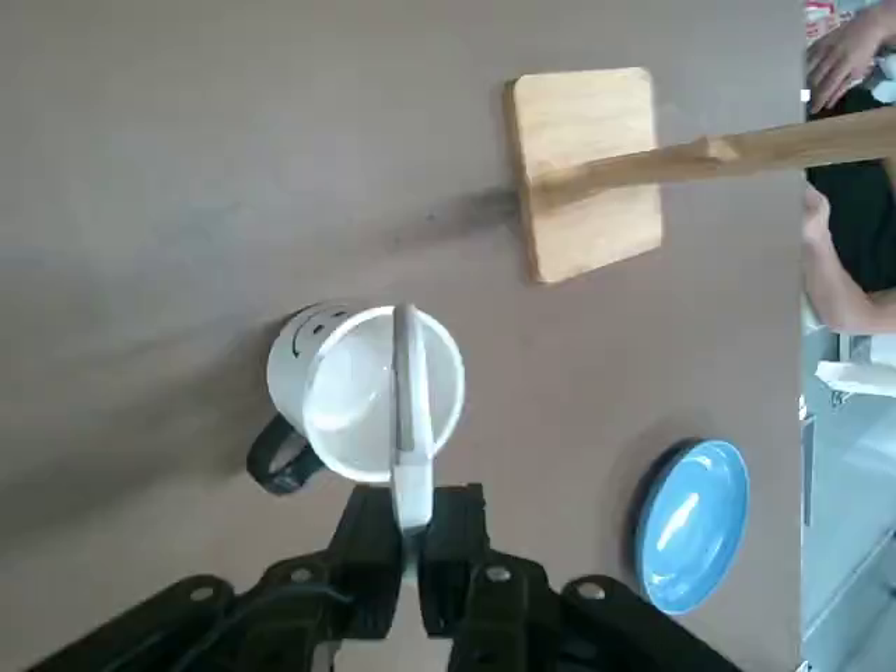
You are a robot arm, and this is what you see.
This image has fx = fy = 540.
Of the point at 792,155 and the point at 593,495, the point at 593,495 is lower.
